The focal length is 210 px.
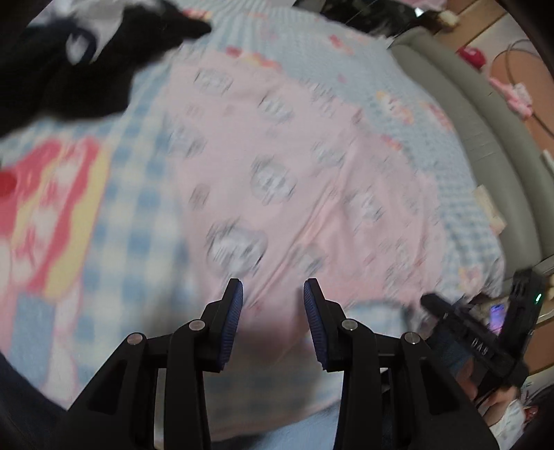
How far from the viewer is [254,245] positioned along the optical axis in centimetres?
12.8

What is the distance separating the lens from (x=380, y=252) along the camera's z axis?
188 mm

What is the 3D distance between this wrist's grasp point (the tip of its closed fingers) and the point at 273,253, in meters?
0.02

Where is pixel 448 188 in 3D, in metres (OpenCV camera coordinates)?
(0.414, -0.097, 0.363)

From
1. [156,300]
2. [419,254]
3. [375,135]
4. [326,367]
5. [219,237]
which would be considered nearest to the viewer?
[326,367]

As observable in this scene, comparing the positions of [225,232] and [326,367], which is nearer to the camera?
[326,367]

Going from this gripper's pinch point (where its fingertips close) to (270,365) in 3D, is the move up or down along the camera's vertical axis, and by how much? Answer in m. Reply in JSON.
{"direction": "down", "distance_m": 0.046}

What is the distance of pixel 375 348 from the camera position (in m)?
0.06

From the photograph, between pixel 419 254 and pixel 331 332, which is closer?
pixel 331 332

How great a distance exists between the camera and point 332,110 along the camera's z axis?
0.26m

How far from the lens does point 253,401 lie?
9.5 cm

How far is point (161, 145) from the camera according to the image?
12.2 cm

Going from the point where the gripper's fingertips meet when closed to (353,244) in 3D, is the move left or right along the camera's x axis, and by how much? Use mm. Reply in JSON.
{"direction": "right", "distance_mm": 68}

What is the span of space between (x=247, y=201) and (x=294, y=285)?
6.3 centimetres

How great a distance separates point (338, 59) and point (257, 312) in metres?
0.68

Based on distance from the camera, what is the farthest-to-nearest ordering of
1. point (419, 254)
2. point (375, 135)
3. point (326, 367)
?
point (375, 135) → point (419, 254) → point (326, 367)

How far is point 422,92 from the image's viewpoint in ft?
1.90

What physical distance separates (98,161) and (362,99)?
541 millimetres

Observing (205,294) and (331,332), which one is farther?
(205,294)

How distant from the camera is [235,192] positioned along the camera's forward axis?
0.445 ft

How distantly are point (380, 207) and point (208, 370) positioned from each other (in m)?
0.23

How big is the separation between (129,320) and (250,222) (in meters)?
0.09

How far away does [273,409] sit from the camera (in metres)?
0.10

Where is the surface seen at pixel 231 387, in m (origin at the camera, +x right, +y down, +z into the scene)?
(-0.023, 0.089, 0.094)

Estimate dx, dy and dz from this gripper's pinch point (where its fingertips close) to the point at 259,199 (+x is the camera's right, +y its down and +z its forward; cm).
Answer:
(-0.8, -5.5, 1.1)

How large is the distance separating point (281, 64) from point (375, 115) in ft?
0.86

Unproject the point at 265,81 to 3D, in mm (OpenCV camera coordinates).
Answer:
(-7, -181, 213)
